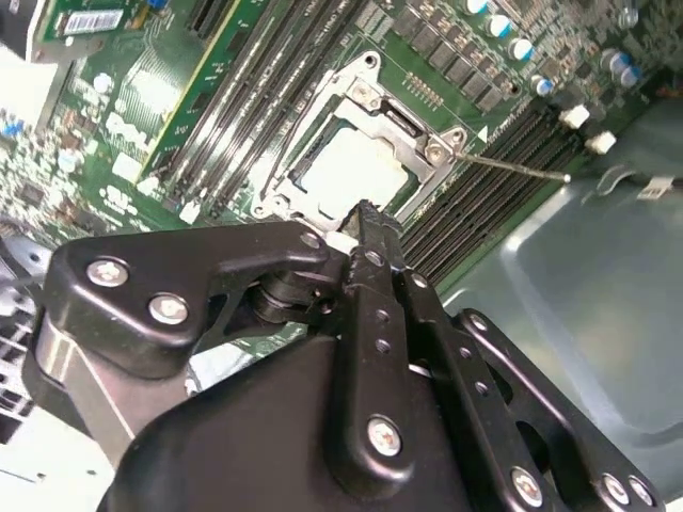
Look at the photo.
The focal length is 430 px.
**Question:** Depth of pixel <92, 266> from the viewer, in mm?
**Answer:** Roughly 68 mm.

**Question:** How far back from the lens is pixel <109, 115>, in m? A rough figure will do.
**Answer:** Roughly 0.20 m.

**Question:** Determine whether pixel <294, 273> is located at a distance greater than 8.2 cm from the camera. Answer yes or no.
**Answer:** Yes.

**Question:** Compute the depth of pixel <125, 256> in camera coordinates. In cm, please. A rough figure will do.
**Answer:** Roughly 7 cm.

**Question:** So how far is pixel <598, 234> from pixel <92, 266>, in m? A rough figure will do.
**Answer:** Roughly 0.20 m.

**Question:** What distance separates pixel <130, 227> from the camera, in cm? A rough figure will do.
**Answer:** Roughly 24 cm.

